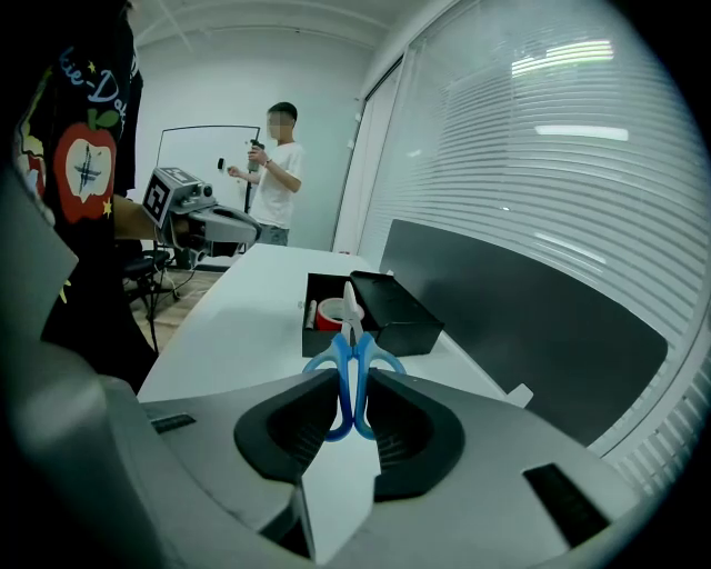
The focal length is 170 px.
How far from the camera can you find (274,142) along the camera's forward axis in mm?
1297

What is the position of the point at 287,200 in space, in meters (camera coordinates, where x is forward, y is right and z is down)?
(0.995, -0.444, -0.540)

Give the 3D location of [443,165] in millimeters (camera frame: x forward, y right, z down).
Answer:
(455, 297, -394)

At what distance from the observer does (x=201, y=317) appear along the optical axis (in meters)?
0.258

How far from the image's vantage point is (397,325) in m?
0.265

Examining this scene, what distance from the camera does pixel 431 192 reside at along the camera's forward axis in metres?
0.515

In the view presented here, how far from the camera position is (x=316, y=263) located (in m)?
0.685

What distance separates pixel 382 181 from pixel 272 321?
2.848 feet

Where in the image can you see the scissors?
(353, 368)

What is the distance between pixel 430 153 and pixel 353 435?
2.632 ft

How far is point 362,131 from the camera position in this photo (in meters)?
1.413

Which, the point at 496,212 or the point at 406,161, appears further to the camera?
the point at 406,161

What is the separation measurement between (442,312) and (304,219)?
168.0 cm

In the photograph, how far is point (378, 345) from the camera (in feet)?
0.899

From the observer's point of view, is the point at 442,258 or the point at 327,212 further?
the point at 327,212

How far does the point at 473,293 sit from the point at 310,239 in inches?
68.02

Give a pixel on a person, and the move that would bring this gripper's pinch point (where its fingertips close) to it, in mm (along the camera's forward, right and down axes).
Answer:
(272, 168), offset (707, -473, -723)

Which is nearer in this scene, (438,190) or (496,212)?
(496,212)

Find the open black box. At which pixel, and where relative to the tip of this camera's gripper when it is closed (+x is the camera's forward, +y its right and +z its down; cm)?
[372,312], offset (19.8, 4.0, 0.2)

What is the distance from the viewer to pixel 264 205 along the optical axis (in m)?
0.960
